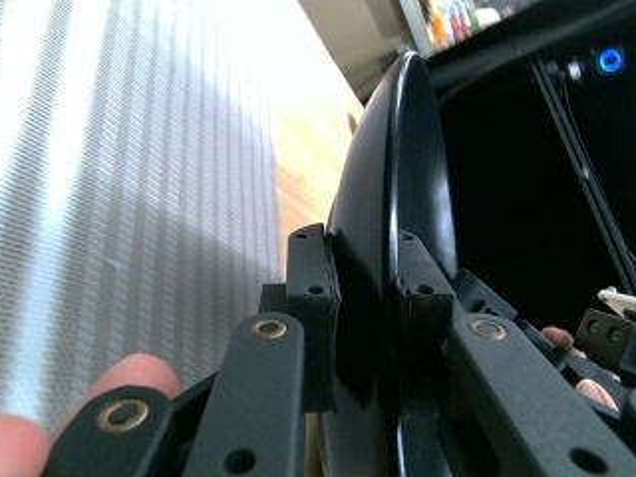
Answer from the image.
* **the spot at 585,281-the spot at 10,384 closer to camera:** The spot at 10,384.
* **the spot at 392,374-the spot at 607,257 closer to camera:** The spot at 392,374.
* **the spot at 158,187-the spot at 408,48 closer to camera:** The spot at 158,187.
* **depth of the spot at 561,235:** 1.38 metres.
